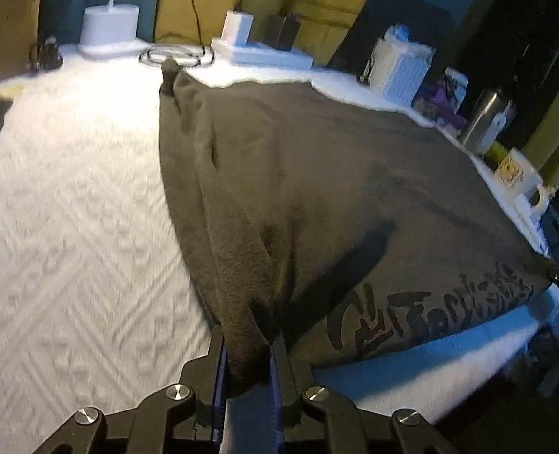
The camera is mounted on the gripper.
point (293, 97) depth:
34.7 cm
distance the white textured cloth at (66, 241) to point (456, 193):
40.4 cm
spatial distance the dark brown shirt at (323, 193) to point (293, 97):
19.3 cm
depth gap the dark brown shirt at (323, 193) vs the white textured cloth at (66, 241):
7.6 cm
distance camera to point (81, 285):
12.4 cm
